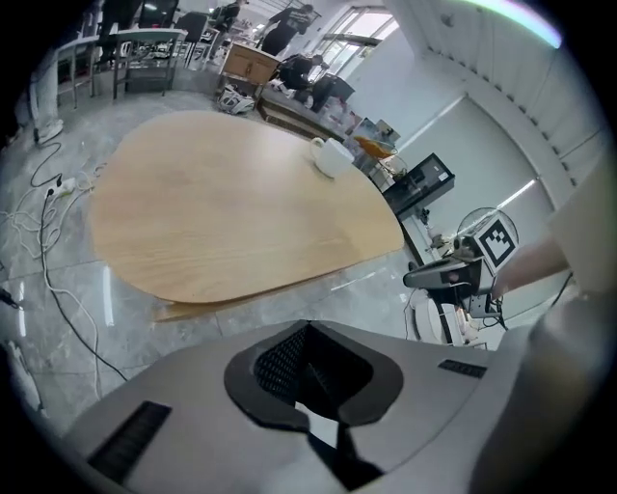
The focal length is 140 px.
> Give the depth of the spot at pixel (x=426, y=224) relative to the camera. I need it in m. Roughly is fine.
Approximately 2.0 m
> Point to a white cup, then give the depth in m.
(x=332, y=157), 0.4 m
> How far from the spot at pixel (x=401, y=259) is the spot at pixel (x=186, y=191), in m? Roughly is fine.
Approximately 2.1 m
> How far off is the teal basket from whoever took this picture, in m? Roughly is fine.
No teal basket in view
